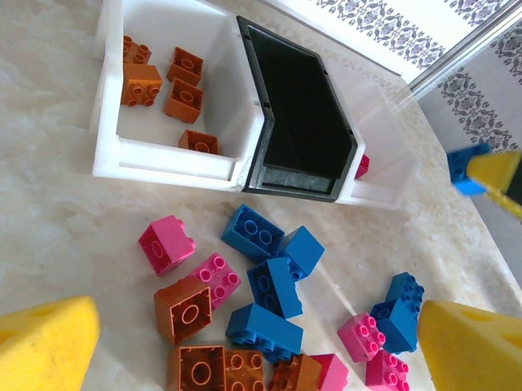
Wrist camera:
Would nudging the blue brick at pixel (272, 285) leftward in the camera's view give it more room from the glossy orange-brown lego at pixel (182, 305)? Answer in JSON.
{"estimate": "no"}
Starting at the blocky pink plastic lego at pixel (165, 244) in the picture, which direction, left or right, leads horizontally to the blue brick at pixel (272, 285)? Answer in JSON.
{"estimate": "right"}
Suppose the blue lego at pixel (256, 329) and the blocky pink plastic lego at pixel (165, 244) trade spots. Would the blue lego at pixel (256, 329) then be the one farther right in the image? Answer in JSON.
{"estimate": "no"}
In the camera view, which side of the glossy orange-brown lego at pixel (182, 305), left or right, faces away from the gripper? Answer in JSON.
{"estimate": "left"}
